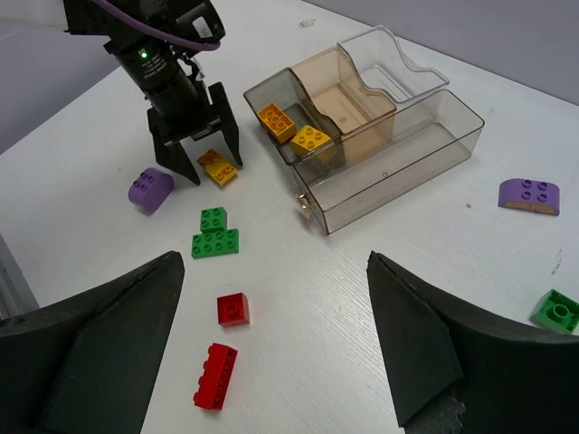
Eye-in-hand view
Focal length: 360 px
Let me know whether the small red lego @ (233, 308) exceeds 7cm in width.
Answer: no
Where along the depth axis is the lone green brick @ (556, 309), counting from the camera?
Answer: 35.1cm
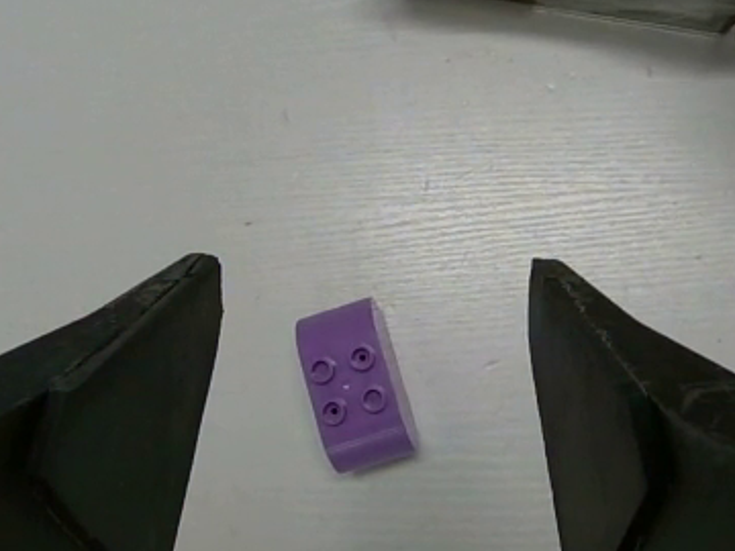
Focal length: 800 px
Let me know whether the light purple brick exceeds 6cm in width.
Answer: no
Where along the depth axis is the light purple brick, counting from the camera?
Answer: 30.1cm
